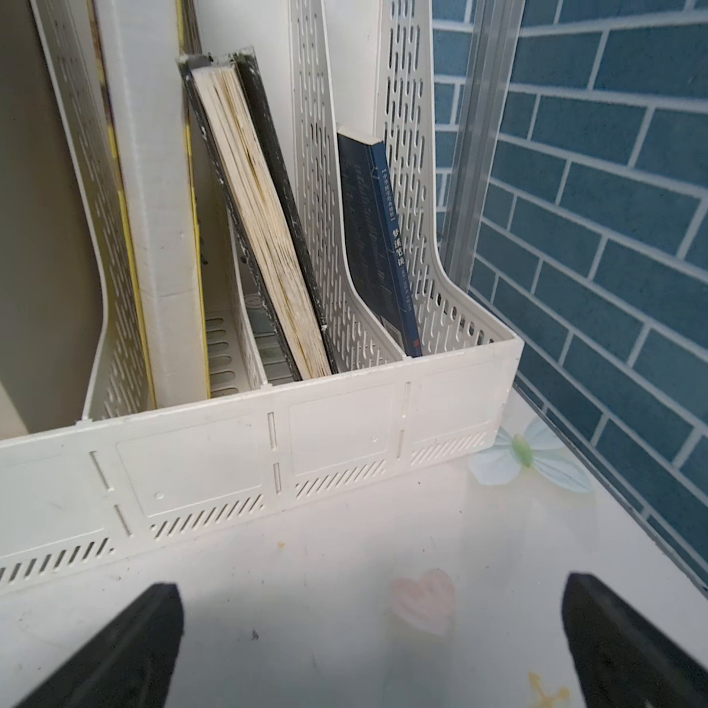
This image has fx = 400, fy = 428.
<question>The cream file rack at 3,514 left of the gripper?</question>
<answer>yes</answer>
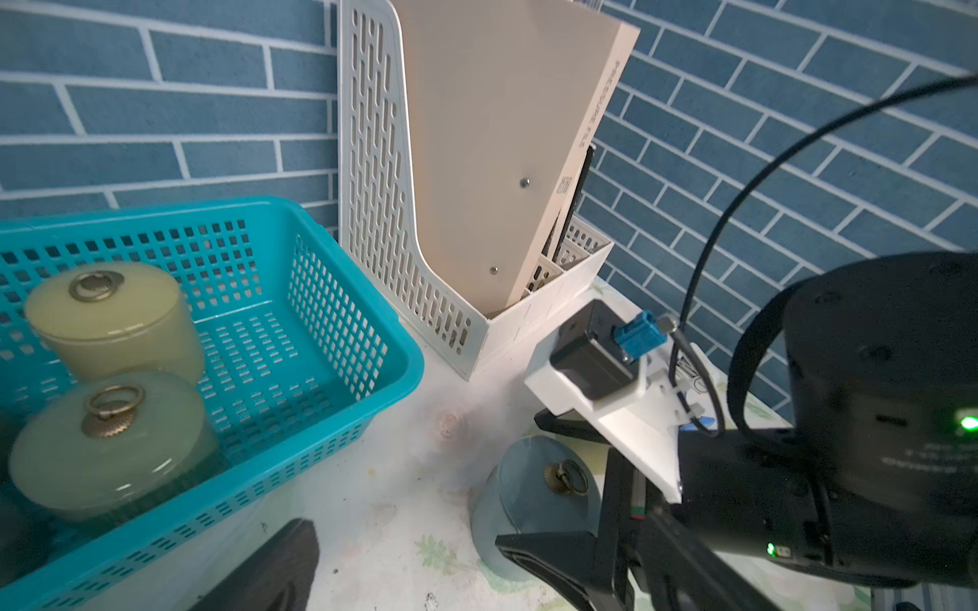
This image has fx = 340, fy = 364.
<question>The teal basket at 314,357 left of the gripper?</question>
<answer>yes</answer>
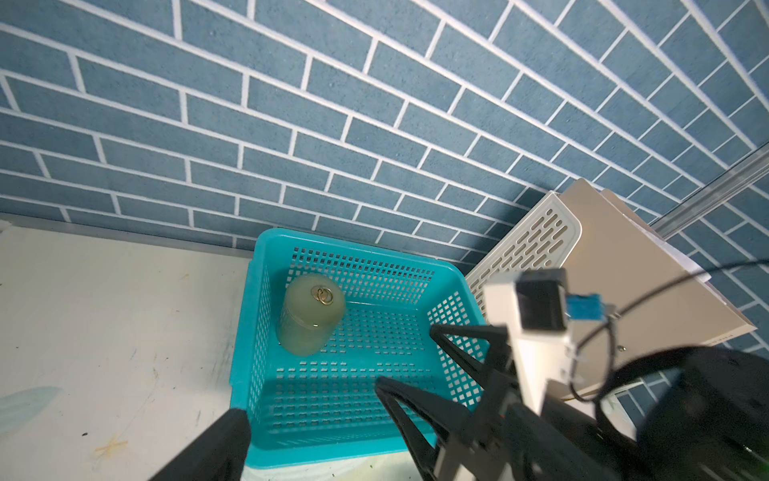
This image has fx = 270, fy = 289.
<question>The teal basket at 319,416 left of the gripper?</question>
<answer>yes</answer>
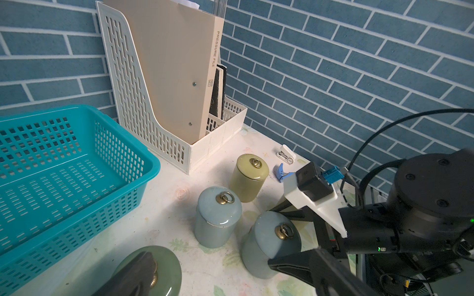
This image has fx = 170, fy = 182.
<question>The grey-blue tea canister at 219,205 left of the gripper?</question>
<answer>yes</answer>
